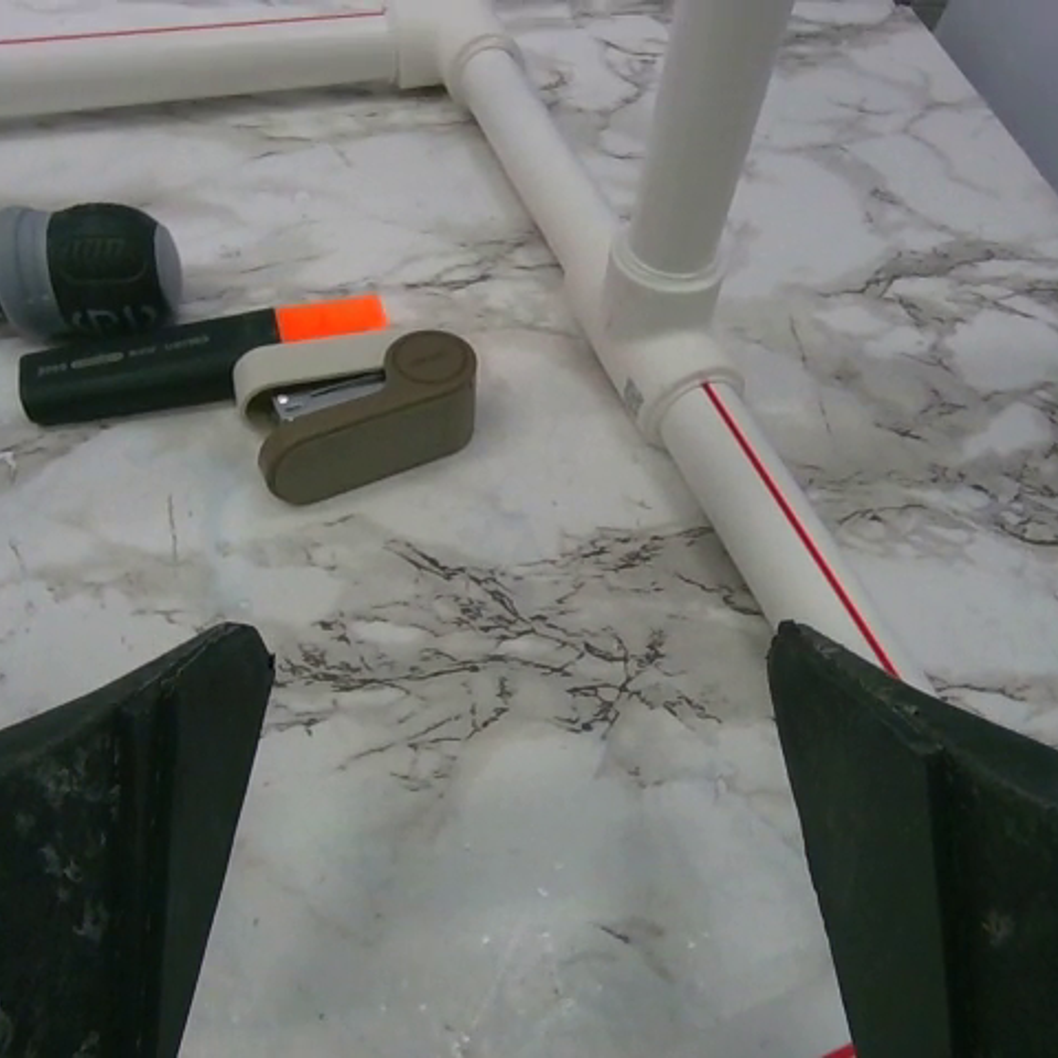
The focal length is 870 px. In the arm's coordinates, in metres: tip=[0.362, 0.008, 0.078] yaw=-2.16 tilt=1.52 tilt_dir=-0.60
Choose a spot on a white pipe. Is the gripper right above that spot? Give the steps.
White pipe: pixel (724, 42)
Where the gripper would land: (494, 789)
Gap right in the image: about 0.041 m
Gap up in the image: about 0.122 m
Image right, in the arm's axes = (cos(yaw), sin(yaw)) = (cos(-2.16), sin(-2.16)) = (-0.556, -0.831)
Image up, in the arm's axes = (-sin(yaw), cos(yaw)) = (0.831, -0.556)
Move = gap right * image right + gap up * image up = 0.041 * (-0.556, -0.831) + 0.122 * (0.831, -0.556) = (0.079, -0.102) m
Goal = tip + move = (0.362, 0.008) + (0.079, -0.102) = (0.441, -0.094) m
Length of the move = sqrt(0.079^2 + (-0.102)^2) = 0.129 m
Lined up (within 0.02 m)? 0.129 >= 0.02, so no
